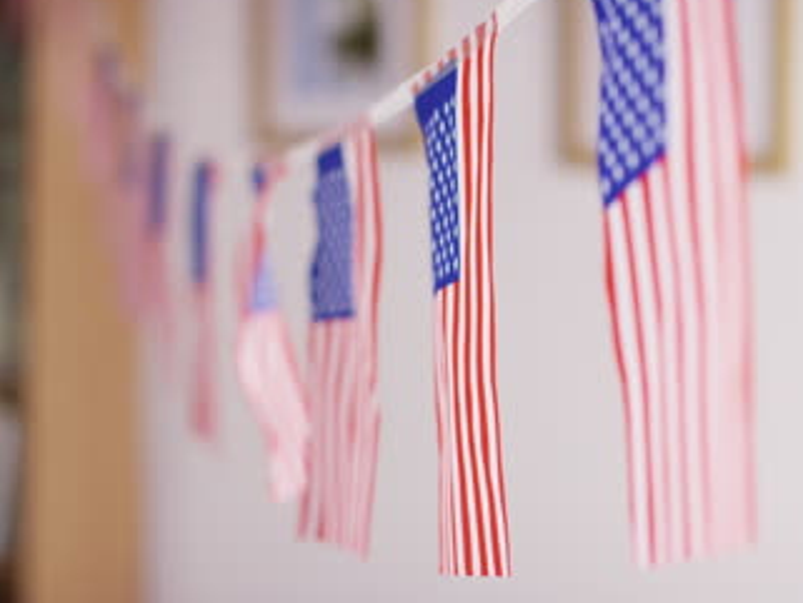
Question: What would a ruler say the blue canton with stars @ (441, 173) is, lengthwise?
Answer: The true length of the blue canton with stars @ (441, 173), not its pixel size, is 8.2 cm.

Question: Work out how far the flag attached to string @ (466, 306) is from the camera's viewpoint.
Answer: From where the picture was taken, the flag attached to string @ (466, 306) is about 78.1 cm away.

Question: What's the biggest dimension of the flag attached to string @ (466, 306)?
Answer: In real life, the flag attached to string @ (466, 306) is about 20.3 cm long.

